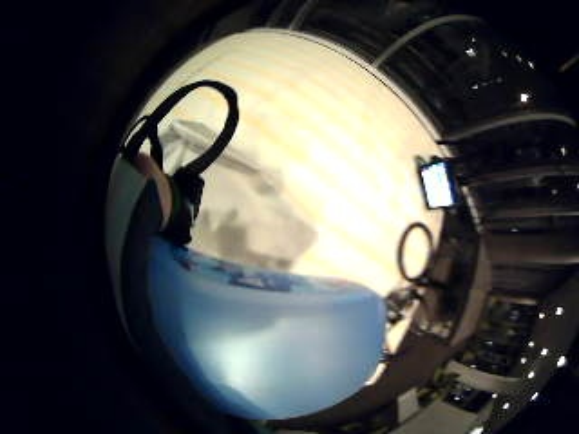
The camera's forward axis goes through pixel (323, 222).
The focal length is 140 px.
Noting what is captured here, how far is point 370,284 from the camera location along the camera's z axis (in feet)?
0.840
